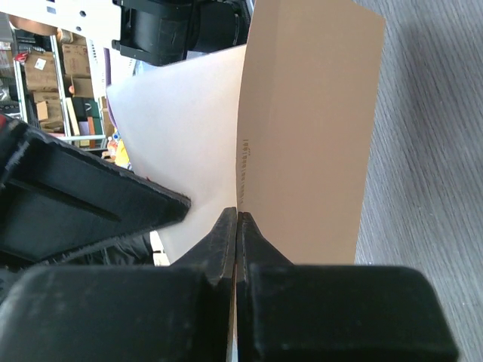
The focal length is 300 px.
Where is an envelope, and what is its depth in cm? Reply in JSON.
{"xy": [257, 127], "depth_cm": 14.5}
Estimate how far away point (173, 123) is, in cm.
15.8
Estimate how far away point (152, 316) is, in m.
0.03
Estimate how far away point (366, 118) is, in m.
0.18
